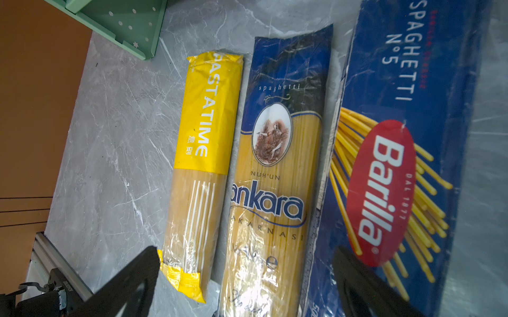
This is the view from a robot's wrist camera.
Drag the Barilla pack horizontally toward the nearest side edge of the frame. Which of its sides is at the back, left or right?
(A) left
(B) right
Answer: (A) left
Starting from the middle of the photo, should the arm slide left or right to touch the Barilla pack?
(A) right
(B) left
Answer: (A) right
